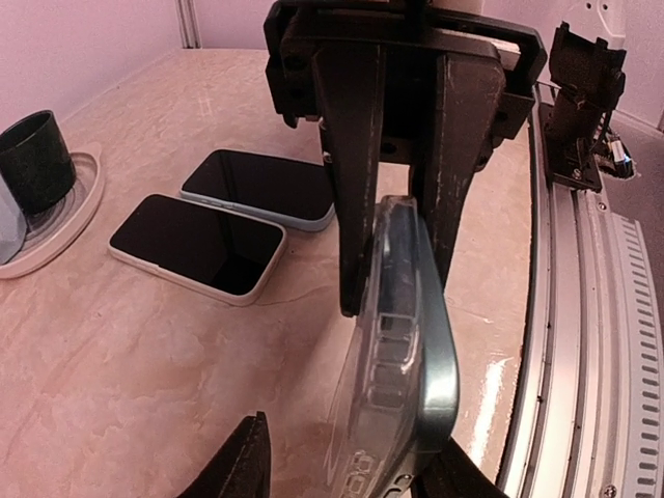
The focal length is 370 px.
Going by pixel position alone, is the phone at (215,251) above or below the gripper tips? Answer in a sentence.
The phone at (215,251) appears above the gripper tips in the camera image.
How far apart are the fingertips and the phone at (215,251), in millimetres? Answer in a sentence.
The straight-line distance between the gripper tips and the phone at (215,251) is 204 millimetres.
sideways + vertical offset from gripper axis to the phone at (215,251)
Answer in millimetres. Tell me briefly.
You'd move 90 millimetres to the left and 33 millimetres down.
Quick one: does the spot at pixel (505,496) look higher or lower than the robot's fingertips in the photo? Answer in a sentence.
The spot at pixel (505,496) is lower in the photo.
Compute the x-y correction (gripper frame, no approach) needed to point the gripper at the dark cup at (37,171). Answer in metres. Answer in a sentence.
Move the gripper 0.302 metres to the left and 0.034 metres up.
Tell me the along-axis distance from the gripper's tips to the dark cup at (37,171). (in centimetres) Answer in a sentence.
Along the gripper's pointing direction, the dark cup at (37,171) lies ahead of the fingertips by 23.0 centimetres.
